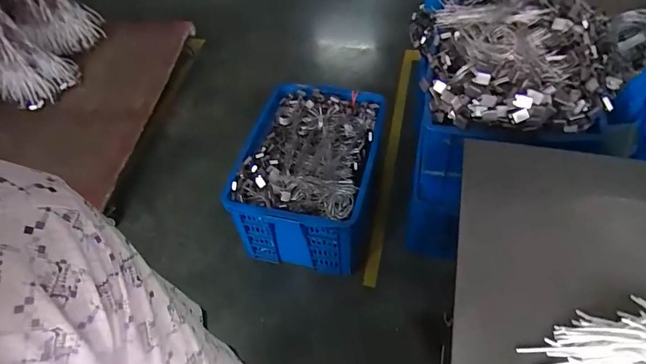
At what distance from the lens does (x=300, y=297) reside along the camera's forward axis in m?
1.618

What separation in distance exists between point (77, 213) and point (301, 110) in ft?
4.703

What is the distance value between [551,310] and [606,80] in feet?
2.367

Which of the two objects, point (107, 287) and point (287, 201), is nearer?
point (107, 287)

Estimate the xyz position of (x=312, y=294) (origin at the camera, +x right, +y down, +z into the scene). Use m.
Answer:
(-0.041, 0.424, 1.608)

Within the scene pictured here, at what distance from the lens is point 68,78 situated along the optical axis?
7.331 ft

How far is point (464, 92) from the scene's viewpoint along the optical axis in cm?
106.7

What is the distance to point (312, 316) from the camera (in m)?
1.573

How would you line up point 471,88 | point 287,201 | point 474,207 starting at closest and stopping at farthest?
point 474,207 < point 471,88 < point 287,201

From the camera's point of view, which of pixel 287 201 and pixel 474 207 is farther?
pixel 287 201

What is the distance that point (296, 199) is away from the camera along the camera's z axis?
1.382 meters

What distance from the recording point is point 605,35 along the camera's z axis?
1.728 metres

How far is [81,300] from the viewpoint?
22.5 centimetres

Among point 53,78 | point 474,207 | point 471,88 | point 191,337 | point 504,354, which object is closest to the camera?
point 191,337

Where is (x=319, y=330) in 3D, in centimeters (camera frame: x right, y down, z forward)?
(-1.3, 52.9, 152.0)

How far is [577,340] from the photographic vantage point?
595 millimetres

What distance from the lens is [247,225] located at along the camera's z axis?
1.434m

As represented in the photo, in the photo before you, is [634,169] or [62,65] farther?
[62,65]

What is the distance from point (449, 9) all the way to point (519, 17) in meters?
0.182

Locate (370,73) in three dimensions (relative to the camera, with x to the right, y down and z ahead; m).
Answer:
(0.270, -0.613, 2.406)

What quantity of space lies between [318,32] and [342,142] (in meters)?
0.989

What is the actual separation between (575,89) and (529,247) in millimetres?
566

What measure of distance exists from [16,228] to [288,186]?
3.915 feet
